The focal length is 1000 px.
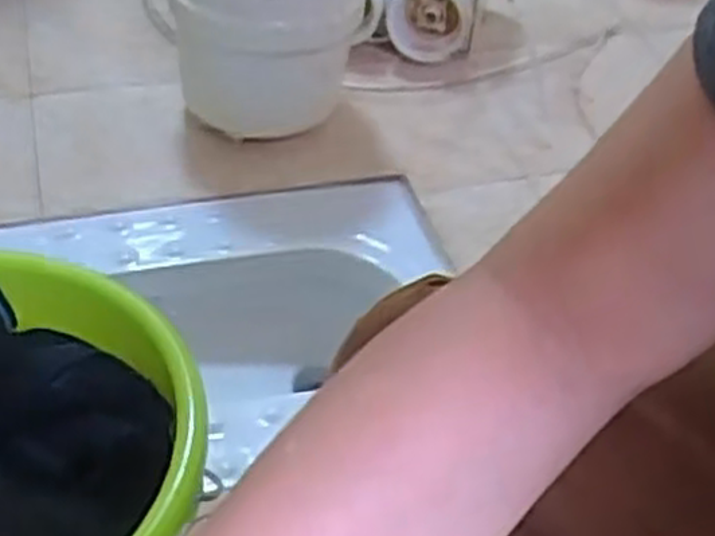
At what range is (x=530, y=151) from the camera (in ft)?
4.33

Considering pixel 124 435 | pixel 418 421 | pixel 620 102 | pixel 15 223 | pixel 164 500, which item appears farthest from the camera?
pixel 620 102

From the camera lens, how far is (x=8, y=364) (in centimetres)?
61.3

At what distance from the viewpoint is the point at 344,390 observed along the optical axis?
33.3 cm

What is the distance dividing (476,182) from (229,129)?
31.9cm

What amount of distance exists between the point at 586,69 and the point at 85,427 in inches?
41.68

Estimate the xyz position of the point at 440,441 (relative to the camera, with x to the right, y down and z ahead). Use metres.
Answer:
(0.026, 0.056, 0.321)

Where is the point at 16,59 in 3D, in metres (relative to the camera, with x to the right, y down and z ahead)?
(-0.459, -0.278, 1.335)

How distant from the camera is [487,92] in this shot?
1.42 meters

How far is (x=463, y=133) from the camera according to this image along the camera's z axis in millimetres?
1348

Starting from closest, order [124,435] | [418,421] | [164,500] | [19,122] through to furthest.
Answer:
[418,421] < [164,500] < [124,435] < [19,122]

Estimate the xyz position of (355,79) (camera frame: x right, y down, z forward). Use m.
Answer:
(-0.006, -0.261, 1.418)

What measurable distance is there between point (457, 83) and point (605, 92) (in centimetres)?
20.2

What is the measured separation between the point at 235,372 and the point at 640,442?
82.6cm

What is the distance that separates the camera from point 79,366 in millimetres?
625

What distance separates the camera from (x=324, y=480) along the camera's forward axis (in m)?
0.31

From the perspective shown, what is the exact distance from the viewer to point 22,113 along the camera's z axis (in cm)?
131.2

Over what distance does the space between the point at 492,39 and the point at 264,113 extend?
443mm

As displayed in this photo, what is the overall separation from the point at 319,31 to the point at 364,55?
0.23 metres

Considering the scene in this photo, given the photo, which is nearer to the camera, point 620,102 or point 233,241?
point 233,241

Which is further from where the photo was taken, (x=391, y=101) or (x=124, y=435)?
(x=391, y=101)

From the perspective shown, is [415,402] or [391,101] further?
[391,101]

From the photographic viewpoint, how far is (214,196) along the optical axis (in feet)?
4.04
